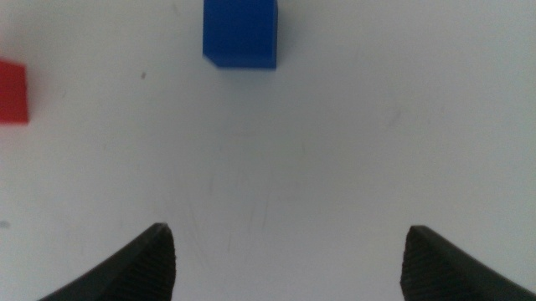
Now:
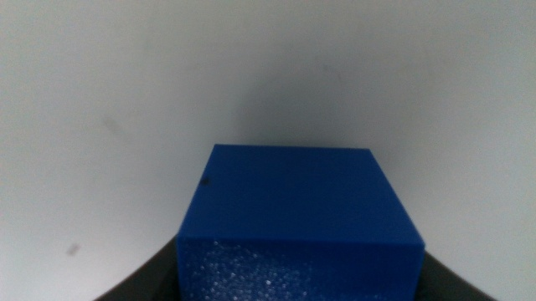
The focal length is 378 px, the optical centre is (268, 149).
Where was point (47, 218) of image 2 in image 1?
[124, 83]
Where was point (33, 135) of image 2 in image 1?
[127, 37]
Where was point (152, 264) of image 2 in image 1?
on the gripper
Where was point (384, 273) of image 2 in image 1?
on the gripper
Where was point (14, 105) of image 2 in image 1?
[122, 22]
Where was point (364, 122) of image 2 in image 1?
[290, 31]
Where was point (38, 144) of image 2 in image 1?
[129, 41]
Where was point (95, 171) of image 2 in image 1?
[155, 56]
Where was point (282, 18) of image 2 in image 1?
out of view
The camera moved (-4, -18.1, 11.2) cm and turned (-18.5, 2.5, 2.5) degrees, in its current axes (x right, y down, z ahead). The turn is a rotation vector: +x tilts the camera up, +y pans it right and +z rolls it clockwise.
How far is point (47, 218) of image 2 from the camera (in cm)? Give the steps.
Same point in image 1: (124, 83)
Lens distortion: small
With the camera's turn undone = (124, 83) rotated by (18.5, -2.5, -2.5) degrees = (80, -50)
Disparity in y = -50 - 218 = -268 px
Pixels from centre = -50 - 149 = -199 px
Depth = (focal length × move down - pixels from centre × move ahead) / disparity = (378 × (-18.1) - (-199) × 11.2) / (-268) = (-6841.8 - (-2228.8)) / (-268) = -4613 / (-268) = 17.2 cm
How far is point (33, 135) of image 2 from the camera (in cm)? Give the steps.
Same point in image 1: (127, 37)
Lens distortion: small
With the camera's turn undone = (127, 37) rotated by (18.5, -2.5, -2.5) degrees = (73, -111)
Disparity in y = -111 - 135 = -246 px
Pixels from centre = -111 - 149 = -260 px
Depth = (focal length × move down - pixels from centre × move ahead) / disparity = (378 × (-18.1) - (-260) × 11.2) / (-246) = (-6841.8 - (-2912)) / (-246) = -3929.8 / (-246) = 16.0 cm
